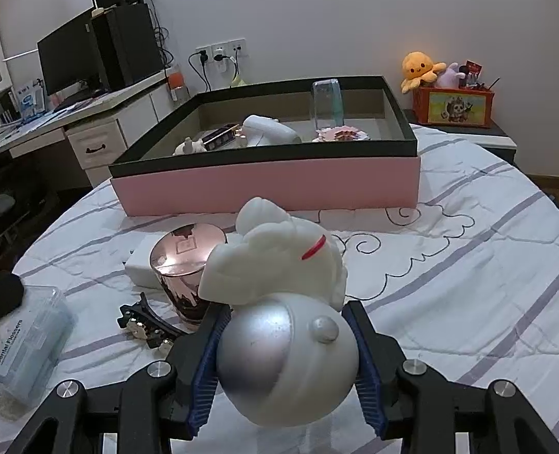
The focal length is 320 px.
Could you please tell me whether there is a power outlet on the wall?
Yes, there are outlets on the wall with cords plugged in.

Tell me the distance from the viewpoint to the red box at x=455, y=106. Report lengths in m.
1.025m

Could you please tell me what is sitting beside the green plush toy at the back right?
The plush toy at the back right is actually orange, and a small purple toy sits beside it.

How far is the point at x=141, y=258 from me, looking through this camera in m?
0.209m

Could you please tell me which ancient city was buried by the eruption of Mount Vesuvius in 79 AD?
Pompeii

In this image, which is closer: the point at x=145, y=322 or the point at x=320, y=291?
The point at x=320, y=291

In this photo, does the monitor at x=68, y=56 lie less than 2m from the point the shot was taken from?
Yes

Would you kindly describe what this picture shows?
A gripper holds a rounded white object above a table with a pale patterned cover, with a pink, black-rimmed bin of items behind it and toys and a monitor in the background.

